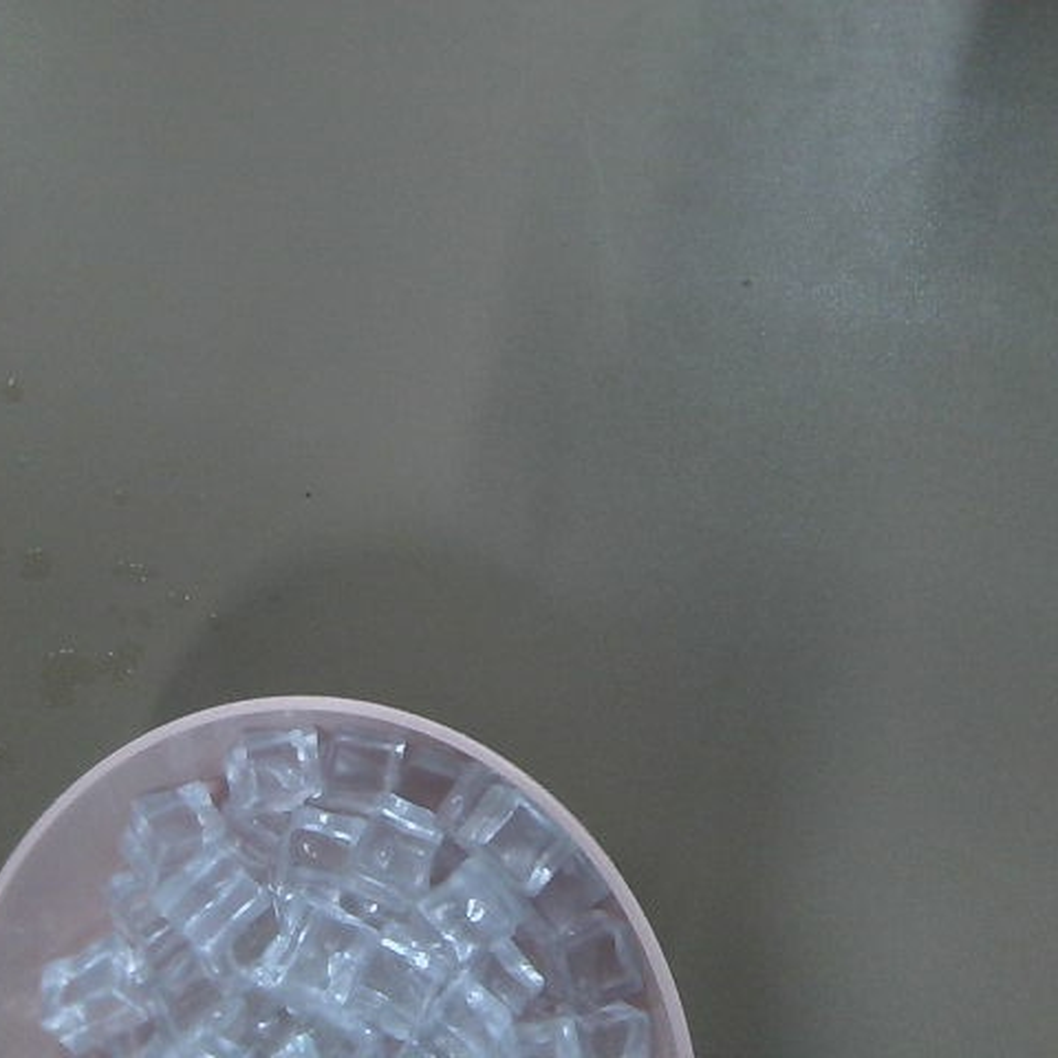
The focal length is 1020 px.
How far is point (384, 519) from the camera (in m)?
0.368
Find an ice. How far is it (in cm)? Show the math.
Location: (508, 827)
Edge pixels: (476, 806), (554, 868)
Size in pixels = √((554 − 476)² + (868 − 806)²) = 100 px
Real size ≈ 2.7 cm
Distance = focal length × real size / size in pixels = 1020 × 2.7 / 100 = 27.5 cm
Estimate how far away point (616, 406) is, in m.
0.358
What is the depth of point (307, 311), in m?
0.383
